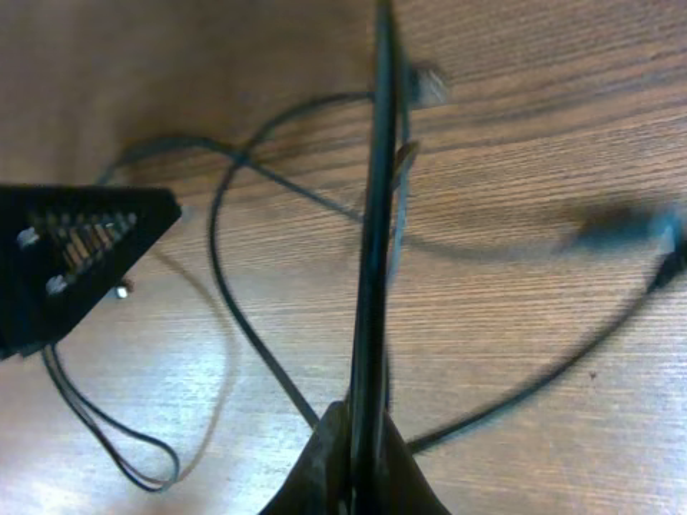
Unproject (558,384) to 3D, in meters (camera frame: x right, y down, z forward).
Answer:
(0.103, 0.061, 0.217)

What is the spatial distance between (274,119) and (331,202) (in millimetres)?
55

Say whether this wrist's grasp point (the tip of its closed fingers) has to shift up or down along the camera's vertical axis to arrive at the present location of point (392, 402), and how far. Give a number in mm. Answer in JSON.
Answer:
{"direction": "down", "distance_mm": 48}

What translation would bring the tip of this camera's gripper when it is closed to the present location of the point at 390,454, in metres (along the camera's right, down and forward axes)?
(0.003, -0.005, -0.025)

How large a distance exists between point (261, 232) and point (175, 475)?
0.224 meters

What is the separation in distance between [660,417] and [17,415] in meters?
0.528

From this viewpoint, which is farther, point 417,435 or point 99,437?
point 99,437

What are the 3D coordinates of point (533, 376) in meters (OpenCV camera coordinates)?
(0.092, 0.058, 0.222)

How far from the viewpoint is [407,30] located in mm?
210

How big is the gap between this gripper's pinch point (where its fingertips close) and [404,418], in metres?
0.178

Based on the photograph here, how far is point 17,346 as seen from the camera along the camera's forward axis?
0.618 ft

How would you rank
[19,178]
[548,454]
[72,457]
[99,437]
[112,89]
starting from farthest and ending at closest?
1. [72,457]
2. [99,437]
3. [19,178]
4. [112,89]
5. [548,454]

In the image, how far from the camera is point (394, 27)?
0.211 metres

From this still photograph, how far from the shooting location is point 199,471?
13.92 inches

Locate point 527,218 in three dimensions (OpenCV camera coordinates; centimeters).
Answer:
(8.3, -1.8, 20.6)

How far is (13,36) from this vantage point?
330mm

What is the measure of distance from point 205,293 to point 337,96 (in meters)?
0.154

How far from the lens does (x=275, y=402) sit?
302mm

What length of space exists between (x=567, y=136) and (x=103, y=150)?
28.5 centimetres

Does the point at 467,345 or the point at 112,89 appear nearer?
the point at 467,345

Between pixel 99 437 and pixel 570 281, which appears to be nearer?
pixel 570 281

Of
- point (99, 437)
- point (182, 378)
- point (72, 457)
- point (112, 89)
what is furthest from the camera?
point (72, 457)

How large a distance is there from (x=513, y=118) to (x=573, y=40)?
0.120ft

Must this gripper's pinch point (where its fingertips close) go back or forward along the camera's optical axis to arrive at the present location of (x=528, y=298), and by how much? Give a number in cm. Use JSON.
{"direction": "forward", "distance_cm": 11.9}

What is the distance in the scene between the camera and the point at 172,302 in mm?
322

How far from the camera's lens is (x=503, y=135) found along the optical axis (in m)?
0.202

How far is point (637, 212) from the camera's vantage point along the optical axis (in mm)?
186
